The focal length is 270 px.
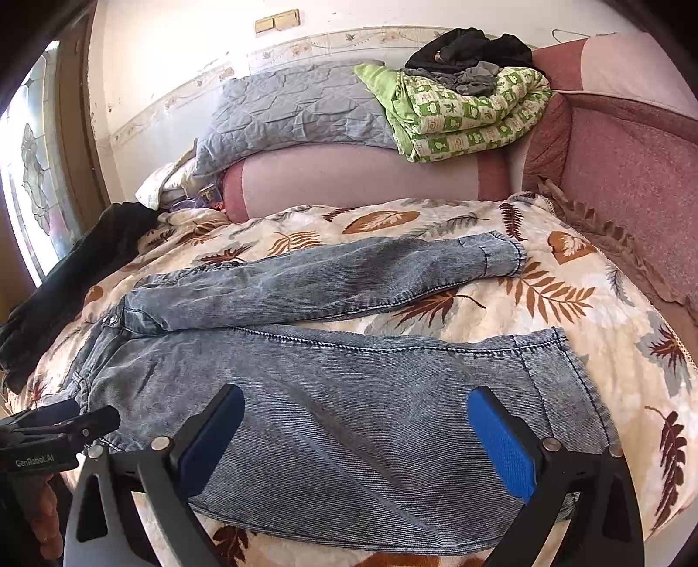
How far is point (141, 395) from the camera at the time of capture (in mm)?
194

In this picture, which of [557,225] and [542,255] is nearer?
[542,255]

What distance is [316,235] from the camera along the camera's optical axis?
0.46 meters

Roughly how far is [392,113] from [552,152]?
43.4cm

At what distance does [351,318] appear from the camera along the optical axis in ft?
0.91

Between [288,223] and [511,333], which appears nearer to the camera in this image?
[511,333]

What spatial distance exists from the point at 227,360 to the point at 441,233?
0.36 meters

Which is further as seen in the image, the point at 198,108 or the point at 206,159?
the point at 198,108

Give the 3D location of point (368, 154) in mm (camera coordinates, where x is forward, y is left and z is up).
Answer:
(567, -36, 366)

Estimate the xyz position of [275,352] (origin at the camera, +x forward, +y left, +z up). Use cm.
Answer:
(23.8, 7.2, -4.2)

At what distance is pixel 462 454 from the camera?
137mm

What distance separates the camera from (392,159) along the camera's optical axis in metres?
0.56

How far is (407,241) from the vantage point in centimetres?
32.0

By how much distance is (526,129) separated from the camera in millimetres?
441

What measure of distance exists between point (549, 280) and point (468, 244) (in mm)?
126

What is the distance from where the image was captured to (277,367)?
22.0 cm

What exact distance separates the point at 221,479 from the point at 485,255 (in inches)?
13.19

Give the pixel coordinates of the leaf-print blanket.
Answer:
(611, 314)
